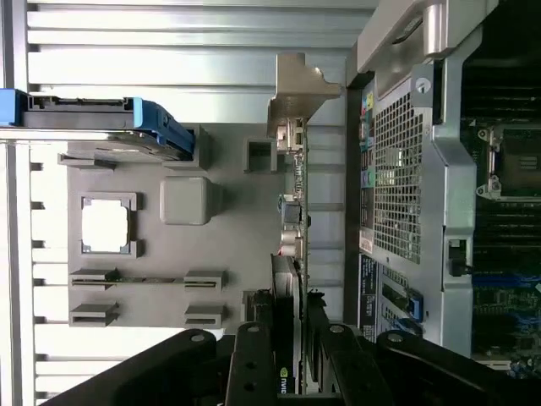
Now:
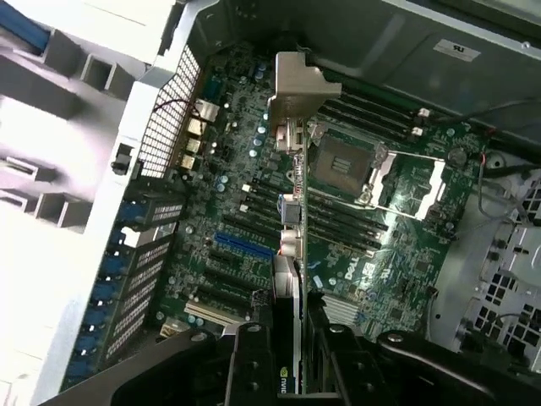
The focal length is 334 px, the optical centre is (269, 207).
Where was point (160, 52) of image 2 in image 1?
[434, 121]
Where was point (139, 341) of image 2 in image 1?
out of view
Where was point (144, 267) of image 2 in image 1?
hidden
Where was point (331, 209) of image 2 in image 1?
[533, 211]
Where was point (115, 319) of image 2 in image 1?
out of view
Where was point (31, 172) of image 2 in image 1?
[213, 281]
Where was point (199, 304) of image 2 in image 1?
hidden
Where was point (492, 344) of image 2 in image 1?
out of view
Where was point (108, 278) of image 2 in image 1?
hidden
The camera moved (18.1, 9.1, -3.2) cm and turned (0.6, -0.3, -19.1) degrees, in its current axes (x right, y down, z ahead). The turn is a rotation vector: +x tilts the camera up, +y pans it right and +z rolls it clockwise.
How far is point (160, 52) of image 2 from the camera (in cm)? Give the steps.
In image 1: (434, 121)
Lens distortion: small
Corrected for the turn = (434, 121) rotated by (-0.6, 0.3, 19.1) degrees = (454, 183)
Disparity in x = 454 - 160 = 294 px
Pixels from centre = 454 - 269 = 185 px
Depth = (focal length * move right - pixels from centre * move ahead) / disparity = (334 * 18.1 - 185 * (-3.2)) / 294 = (6045.4 - (-592)) / 294 = 6637.4 / 294 = 22.6 cm
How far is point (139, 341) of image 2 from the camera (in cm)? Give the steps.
In image 1: out of view, so can't triangulate
Depth ≈ 33.4 cm
